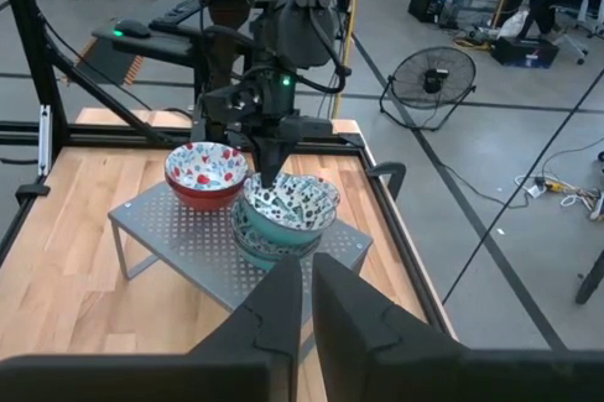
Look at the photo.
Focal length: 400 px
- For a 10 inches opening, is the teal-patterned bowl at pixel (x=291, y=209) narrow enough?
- Yes.
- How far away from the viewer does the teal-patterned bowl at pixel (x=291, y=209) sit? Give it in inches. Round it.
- 21 inches.
